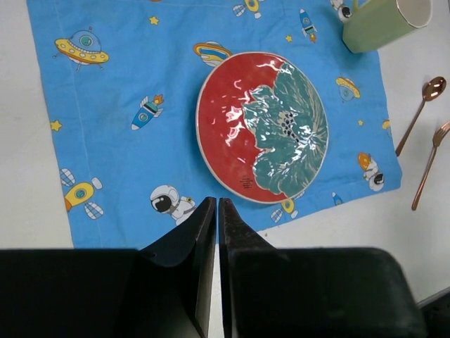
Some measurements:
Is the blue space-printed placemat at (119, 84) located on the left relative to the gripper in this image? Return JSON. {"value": true}
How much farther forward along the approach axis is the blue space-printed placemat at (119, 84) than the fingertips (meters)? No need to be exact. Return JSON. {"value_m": 0.21}
